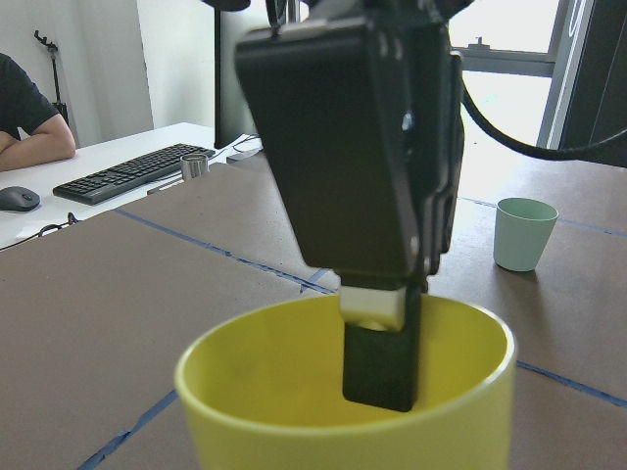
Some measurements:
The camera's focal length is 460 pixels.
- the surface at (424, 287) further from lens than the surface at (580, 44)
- no
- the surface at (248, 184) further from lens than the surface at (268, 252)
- yes
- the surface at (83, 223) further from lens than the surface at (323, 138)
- yes
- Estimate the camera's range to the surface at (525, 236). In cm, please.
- 58.2cm
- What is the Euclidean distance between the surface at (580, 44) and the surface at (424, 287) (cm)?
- 188.6cm
